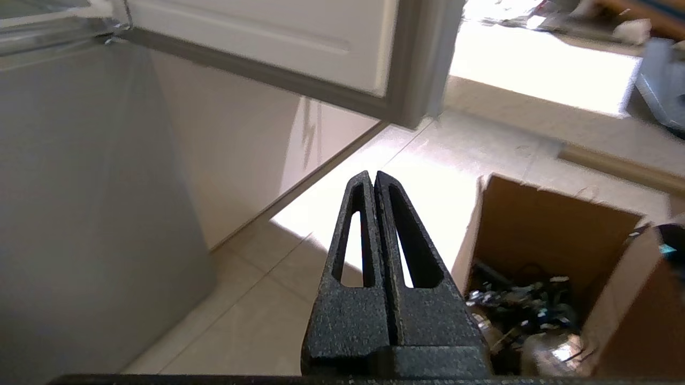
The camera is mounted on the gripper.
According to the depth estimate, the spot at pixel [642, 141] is thirty centimetres from the camera.
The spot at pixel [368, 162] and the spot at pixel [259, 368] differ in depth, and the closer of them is the spot at pixel [259, 368].
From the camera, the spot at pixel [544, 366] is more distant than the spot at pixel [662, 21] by thirty-six centimetres.
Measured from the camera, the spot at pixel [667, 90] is thirty-two centimetres away.
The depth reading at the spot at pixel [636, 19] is forty-nine centimetres.
